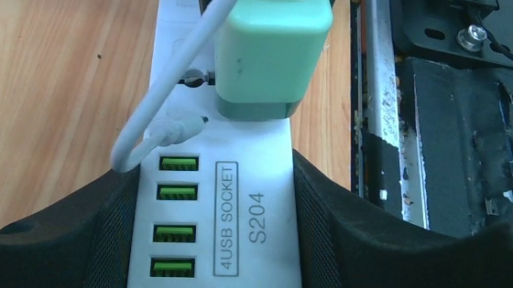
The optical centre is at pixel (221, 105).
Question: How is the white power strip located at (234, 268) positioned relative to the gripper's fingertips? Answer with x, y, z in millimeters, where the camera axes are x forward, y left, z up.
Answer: (-39, -5, -27)

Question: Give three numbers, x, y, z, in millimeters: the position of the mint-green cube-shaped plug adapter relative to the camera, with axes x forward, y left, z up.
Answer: (94, -11, 15)

